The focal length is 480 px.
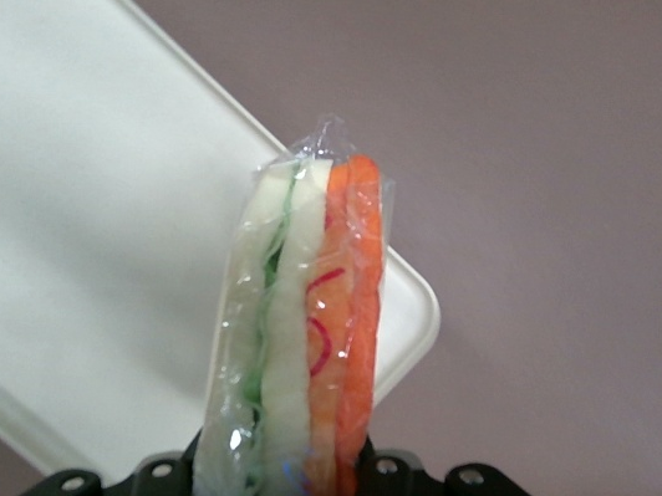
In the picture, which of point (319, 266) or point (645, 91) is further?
point (645, 91)

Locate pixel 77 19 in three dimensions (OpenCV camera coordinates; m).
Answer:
(-0.167, -0.151, 0.313)

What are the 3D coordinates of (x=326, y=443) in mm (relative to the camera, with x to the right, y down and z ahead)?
(-1, 49, 119)

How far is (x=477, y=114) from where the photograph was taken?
0.340 m

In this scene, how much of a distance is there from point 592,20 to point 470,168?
137 millimetres

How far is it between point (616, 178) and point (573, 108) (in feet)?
0.197

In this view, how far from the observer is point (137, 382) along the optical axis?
0.324 metres

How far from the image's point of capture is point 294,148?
0.329 metres

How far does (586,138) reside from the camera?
0.347m

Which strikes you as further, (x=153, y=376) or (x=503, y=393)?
(x=503, y=393)

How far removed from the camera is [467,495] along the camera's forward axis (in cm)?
9.6

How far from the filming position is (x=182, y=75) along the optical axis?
0.320 metres

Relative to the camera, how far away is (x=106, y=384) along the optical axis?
0.322 metres

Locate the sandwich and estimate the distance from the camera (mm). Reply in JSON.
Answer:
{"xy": [303, 333], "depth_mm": 129}

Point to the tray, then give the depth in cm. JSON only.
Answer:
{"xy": [66, 246], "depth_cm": 31.7}

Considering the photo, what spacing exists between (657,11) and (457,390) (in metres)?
0.307

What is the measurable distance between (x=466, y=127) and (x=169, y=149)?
205 millimetres

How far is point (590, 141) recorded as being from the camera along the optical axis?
1.141ft

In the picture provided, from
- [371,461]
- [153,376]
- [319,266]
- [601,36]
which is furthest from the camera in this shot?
[601,36]
